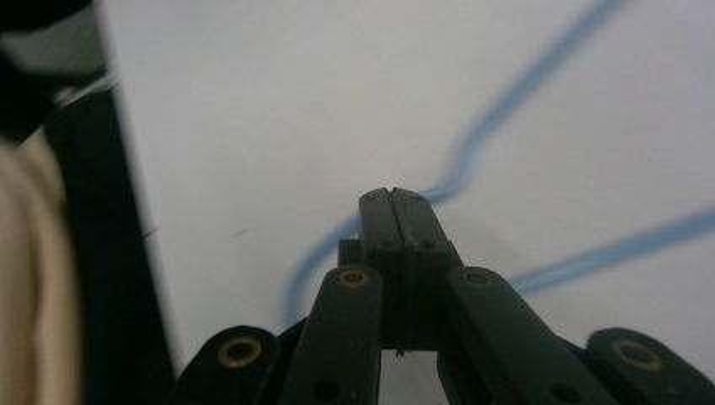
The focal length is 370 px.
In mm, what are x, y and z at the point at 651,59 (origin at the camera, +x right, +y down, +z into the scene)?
(115, -56, 142)

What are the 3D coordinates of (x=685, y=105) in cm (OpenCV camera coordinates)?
(12.3, -3.6, 13.6)

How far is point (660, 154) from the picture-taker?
5.27 inches

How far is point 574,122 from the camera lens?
0.14 metres

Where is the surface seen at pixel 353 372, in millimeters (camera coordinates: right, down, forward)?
(0, 23, 49)

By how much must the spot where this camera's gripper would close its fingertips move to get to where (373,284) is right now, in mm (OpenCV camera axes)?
(-6, 9, -45)

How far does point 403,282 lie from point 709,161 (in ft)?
0.43

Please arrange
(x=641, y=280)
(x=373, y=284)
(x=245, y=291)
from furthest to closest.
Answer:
(x=245, y=291), (x=641, y=280), (x=373, y=284)

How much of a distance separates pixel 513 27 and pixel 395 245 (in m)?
0.13

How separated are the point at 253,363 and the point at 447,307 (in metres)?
0.04

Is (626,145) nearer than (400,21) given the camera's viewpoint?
Yes

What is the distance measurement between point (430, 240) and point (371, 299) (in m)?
0.02

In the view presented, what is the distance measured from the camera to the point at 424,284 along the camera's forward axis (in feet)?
0.24

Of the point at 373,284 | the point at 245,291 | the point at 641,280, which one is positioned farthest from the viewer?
the point at 245,291

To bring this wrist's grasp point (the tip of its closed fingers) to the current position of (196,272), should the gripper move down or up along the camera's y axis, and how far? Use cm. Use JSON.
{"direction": "down", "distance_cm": 2.5}

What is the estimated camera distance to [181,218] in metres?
0.17

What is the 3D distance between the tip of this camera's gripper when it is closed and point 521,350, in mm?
63

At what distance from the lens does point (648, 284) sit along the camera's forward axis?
0.12 meters

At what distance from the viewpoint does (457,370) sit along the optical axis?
0.222 ft

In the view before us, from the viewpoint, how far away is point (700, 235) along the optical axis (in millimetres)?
125

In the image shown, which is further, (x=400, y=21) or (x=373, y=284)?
(x=400, y=21)

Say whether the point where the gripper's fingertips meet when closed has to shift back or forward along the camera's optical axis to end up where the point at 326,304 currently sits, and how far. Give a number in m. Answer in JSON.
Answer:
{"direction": "back", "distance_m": 0.050}

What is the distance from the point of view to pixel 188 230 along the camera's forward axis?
17.0 centimetres

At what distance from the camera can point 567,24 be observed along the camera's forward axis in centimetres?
15.3

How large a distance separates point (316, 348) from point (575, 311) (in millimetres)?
112

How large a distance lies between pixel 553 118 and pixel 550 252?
53mm

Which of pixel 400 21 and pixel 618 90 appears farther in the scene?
pixel 400 21
